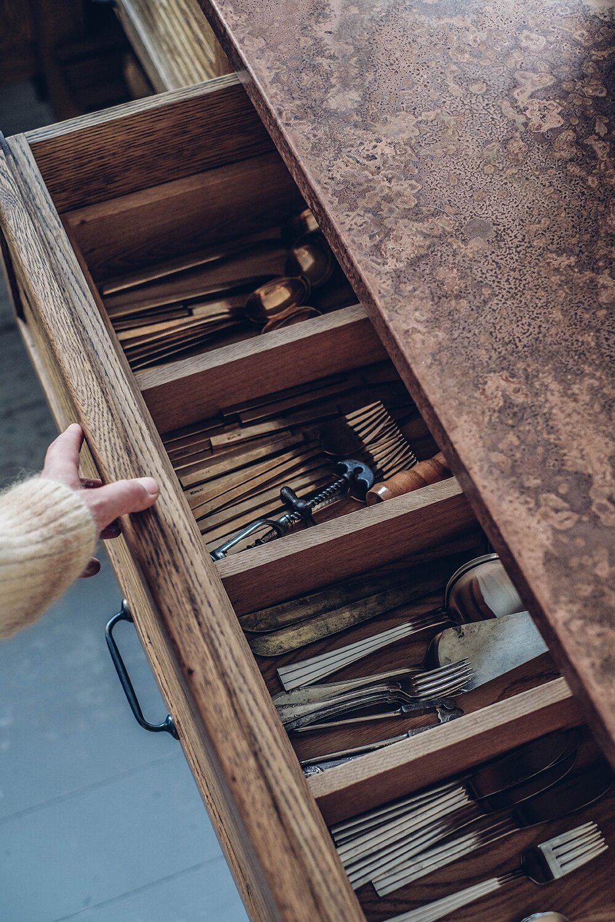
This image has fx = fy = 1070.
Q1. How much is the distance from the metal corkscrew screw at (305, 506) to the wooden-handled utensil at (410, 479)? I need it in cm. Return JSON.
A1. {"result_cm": 9.3}

